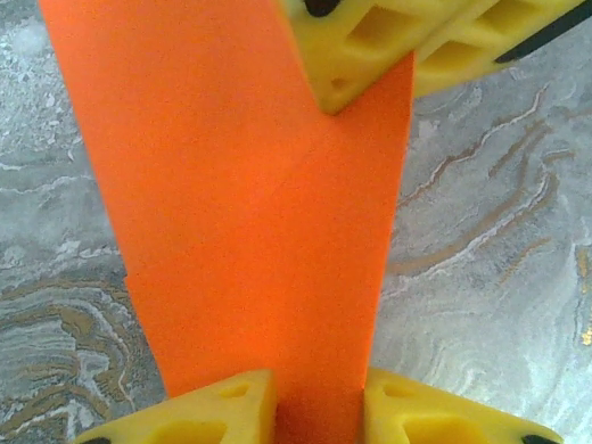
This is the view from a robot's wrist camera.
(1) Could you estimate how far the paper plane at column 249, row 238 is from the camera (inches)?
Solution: ~4.4in
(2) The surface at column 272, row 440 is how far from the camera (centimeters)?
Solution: ~8.4cm
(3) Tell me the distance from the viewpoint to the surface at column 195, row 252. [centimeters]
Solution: ~11.3cm
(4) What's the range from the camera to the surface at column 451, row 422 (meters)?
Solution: ~0.069m
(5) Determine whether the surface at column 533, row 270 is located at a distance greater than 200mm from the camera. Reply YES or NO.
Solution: NO
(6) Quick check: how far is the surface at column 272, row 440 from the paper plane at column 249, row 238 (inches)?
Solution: ~1.8in
